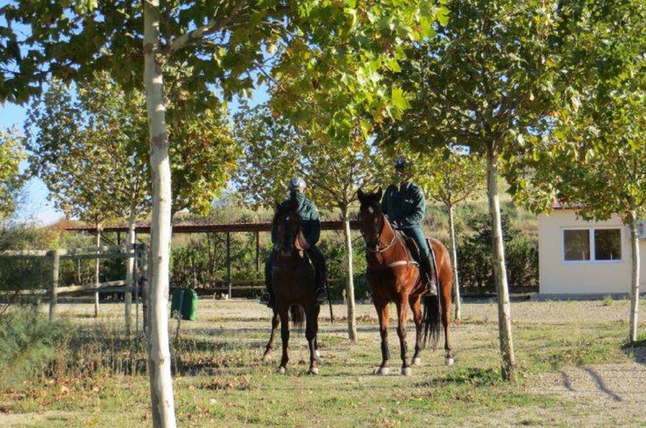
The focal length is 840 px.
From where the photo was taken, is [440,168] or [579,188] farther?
[440,168]

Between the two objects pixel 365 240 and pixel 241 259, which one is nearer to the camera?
pixel 365 240

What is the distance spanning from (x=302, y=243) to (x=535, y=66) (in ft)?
14.0

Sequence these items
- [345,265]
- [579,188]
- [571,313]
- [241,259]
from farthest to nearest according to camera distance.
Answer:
[241,259], [571,313], [345,265], [579,188]

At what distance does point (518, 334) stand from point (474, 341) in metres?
1.40

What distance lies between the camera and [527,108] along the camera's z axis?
10.4 metres

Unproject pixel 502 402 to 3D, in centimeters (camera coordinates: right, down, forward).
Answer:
(203, 214, 950)

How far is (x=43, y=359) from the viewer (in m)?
10.7

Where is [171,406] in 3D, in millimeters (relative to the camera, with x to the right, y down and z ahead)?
(-1066, 1352, 5856)

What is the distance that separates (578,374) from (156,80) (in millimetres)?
7794

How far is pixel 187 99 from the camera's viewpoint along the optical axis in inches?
291

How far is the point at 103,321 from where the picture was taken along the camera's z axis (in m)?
18.2

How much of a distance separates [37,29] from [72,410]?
14.7ft

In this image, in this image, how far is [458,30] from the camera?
10173mm

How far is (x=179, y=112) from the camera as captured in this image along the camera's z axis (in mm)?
7444

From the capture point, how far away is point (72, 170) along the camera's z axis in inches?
806

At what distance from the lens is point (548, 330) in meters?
17.9

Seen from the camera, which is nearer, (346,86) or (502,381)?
(346,86)

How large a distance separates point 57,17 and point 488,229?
29.8 meters

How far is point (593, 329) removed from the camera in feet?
58.2

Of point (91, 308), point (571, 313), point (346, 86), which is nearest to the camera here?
point (346, 86)

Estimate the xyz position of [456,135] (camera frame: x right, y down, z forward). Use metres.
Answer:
(1.76, -1.03, 11.06)

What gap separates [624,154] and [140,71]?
9.53 metres
